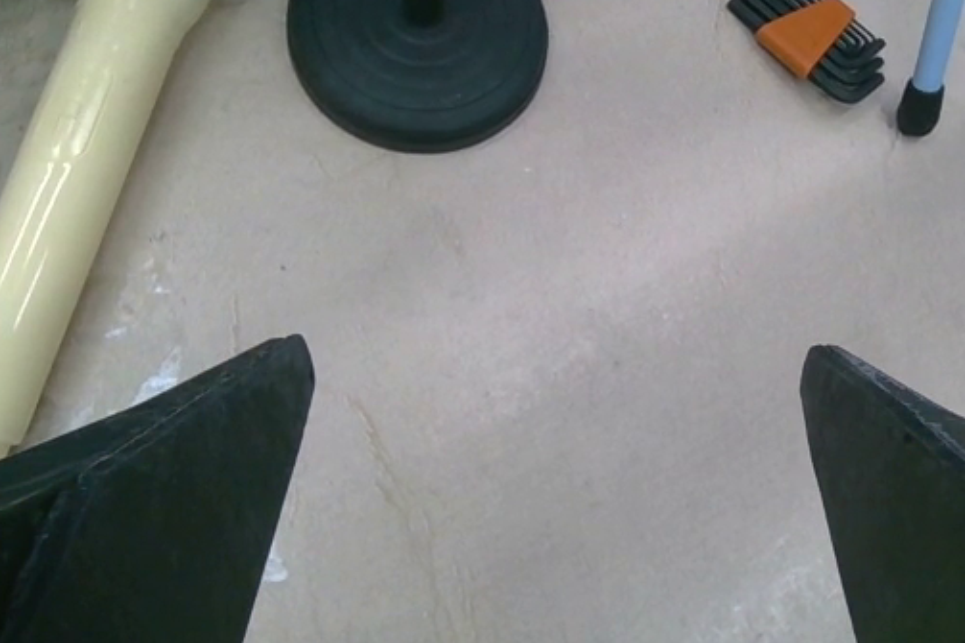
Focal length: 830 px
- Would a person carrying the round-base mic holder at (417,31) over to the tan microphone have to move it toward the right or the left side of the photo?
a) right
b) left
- b)
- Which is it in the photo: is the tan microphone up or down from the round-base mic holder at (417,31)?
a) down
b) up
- a)
